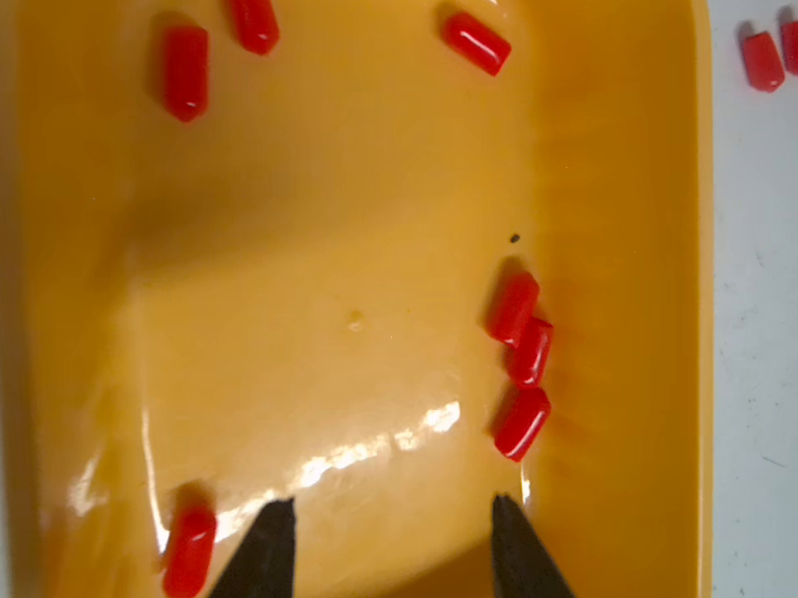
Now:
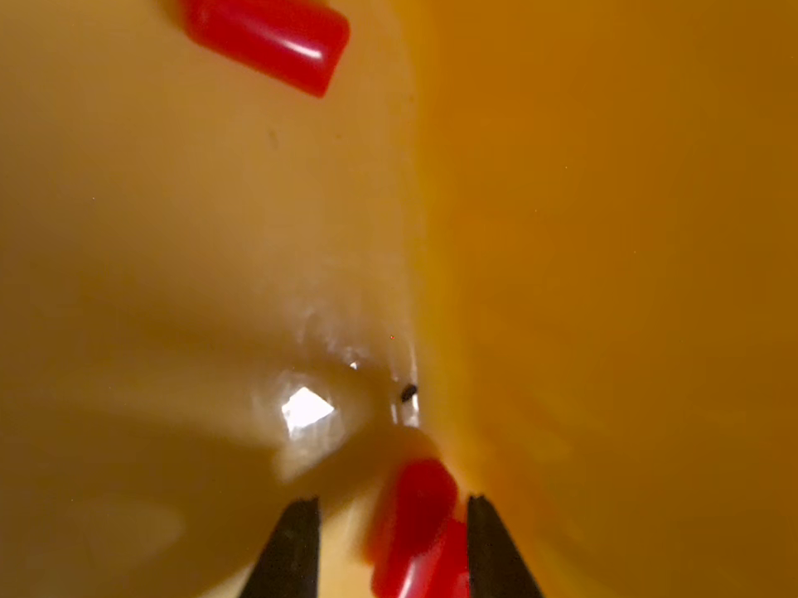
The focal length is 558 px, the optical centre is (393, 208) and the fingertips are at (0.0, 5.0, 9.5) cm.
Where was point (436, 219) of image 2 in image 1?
[537, 146]
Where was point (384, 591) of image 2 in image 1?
[496, 336]
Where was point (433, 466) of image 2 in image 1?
[525, 274]
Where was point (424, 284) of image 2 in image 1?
[527, 180]
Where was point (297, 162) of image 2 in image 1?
[478, 106]
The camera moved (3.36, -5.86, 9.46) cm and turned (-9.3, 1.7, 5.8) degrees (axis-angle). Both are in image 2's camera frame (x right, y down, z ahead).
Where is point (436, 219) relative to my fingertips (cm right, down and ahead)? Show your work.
Same point in image 1: (537, 146)
Lens distortion: small
Without the rotation = (537, 146) rotated by (9.3, -1.7, -5.8) degrees = (512, 39)
Shift in y = 39 - 219 = -180 px
Pixels from centre = 39 - 208 = -169 px
Depth = (focal length · move down - pixels from centre · move ahead) / shift = (558 · (-5.86) - (-169) · 9.46) / (-180) = (-3269.88 - (-1598.74)) / (-180) = -1671.14 / (-180) = 9.3 cm
Right of the camera = (x - centre x) · depth / focal length = (436 - 393) · 9.3 / 558 = 0.7 cm
Down from the camera = (y - centre y) · depth / focal length = (219 - 208) · 9.3 / 558 = 0.2 cm
Offset = (right, down, depth) - fingertips = (0.7, 0.2, 9.3) - (0.0, 5.0, 9.5) = (0.7, -4.8, -0.2) cm
Between the fingers? no
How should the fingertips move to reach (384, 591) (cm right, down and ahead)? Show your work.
Same point in image 1: (496, 336)
Lens distortion: small
Without the rotation = (496, 336) rotated by (9.3, -1.7, -5.8) degrees = (484, 233)
Shift in y = 233 - 591 = -358 px
Pixels from centre = 233 - 208 = 25 px
Depth = (focal length · move down - pixels from centre · move ahead) / shift = (558 · (-5.86) - 25 · 9.46) / (-358) = (-3269.88 - 236.5) / (-358) = -3506.38 / (-358) = 9.8 cm
Right of the camera ≈ -0.2 cm
Down from the camera ≈ 6.3 cm
Offset = (right, down, depth) - fingertips = (-0.2, 6.3, 9.8) - (0.0, 5.0, 9.5) = (-0.2, 1.3, 0.3) cm
Between the fingers? maybe
